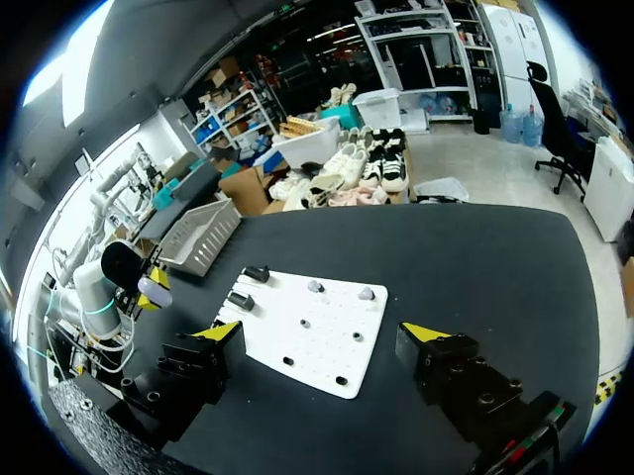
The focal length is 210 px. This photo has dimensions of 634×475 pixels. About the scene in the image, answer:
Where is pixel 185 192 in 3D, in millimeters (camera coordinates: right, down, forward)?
(-949, -393, 1203)

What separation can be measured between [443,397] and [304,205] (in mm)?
869

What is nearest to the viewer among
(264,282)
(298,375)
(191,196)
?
(298,375)

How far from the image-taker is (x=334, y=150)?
116.9 cm

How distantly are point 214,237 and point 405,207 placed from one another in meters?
0.484

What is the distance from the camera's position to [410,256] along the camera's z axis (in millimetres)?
303

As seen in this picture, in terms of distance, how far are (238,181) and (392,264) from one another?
163.2 centimetres

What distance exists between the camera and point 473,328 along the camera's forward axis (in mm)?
195

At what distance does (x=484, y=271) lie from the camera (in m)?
0.230

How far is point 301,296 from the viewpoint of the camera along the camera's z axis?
12.72 inches

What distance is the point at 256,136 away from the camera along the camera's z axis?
10.895 feet

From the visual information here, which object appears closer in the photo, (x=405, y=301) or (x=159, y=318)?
(x=405, y=301)

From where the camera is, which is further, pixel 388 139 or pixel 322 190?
pixel 388 139

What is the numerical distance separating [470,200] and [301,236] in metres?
1.441

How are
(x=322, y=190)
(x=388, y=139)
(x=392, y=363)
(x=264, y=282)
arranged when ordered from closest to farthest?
(x=392, y=363), (x=264, y=282), (x=322, y=190), (x=388, y=139)

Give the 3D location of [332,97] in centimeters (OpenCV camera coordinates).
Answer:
(8.0, -111.0, 124.1)

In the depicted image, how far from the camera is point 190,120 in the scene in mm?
3606

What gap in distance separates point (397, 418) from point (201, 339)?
0.734 ft

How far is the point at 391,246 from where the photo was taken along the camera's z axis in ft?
1.077

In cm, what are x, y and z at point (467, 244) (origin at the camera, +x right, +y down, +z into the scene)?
(22.7, -0.6, 27.0)

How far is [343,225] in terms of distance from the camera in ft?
1.346

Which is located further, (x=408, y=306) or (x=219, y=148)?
(x=219, y=148)

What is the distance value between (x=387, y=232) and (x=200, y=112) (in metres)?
4.861
